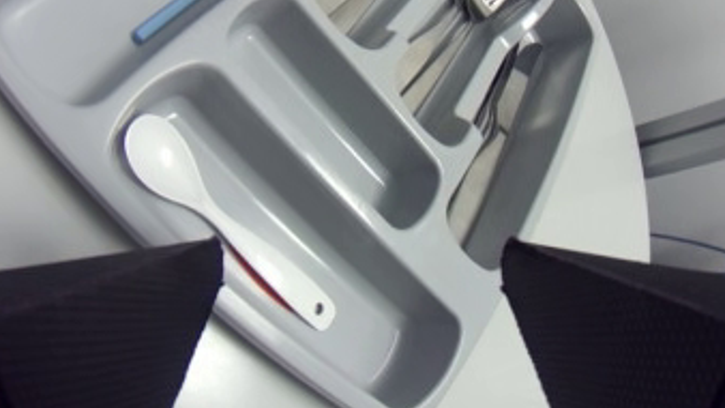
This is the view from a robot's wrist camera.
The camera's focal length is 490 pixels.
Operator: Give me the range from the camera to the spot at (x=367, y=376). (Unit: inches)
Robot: It's 9.6 in away.
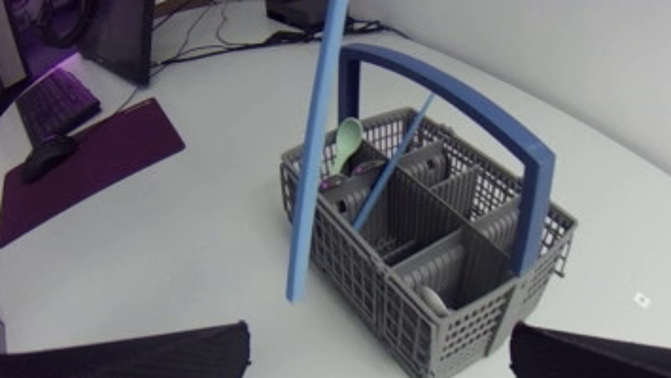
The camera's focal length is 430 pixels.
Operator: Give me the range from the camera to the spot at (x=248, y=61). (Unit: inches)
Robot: It's 35.0 in away.
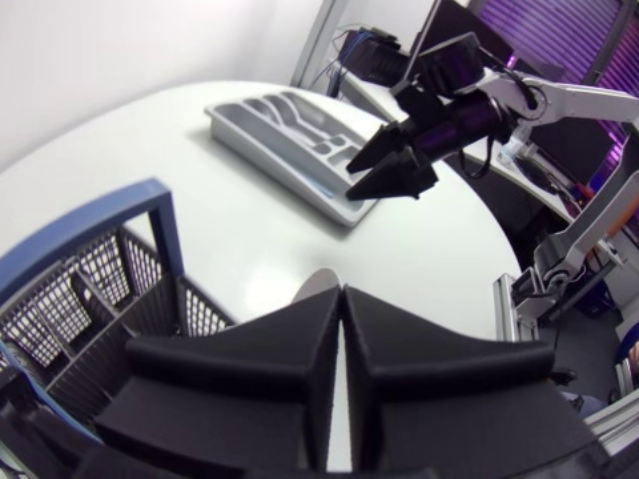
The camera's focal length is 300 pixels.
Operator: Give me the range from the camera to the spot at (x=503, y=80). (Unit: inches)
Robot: It's 9.5 in away.
